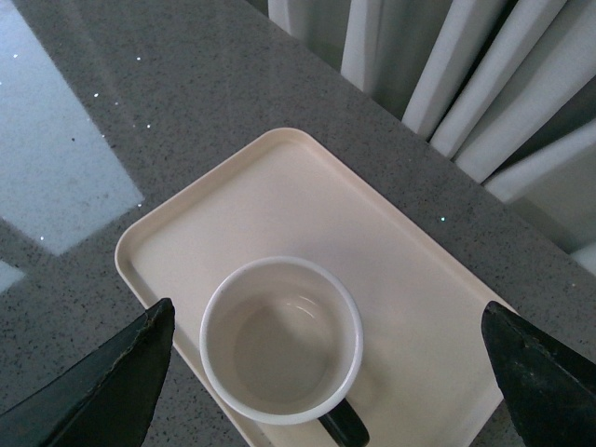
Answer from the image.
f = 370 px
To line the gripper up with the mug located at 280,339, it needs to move 22 mm left.
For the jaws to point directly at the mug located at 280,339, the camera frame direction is down.
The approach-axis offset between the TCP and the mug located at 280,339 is 133 mm.
